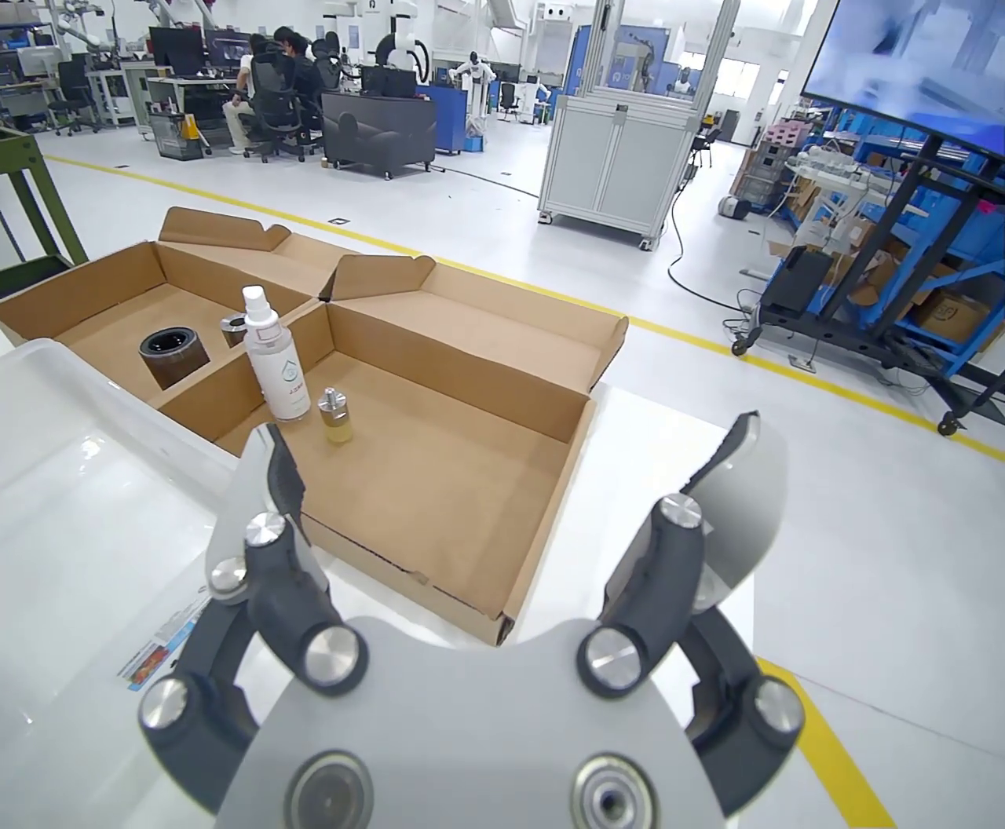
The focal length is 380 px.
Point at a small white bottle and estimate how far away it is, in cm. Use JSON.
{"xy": [270, 344], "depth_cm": 32.2}
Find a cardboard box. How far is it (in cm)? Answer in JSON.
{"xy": [103, 306], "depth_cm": 48.6}
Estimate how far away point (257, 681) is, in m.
0.227
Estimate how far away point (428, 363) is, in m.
0.424
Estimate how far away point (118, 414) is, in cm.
30.2
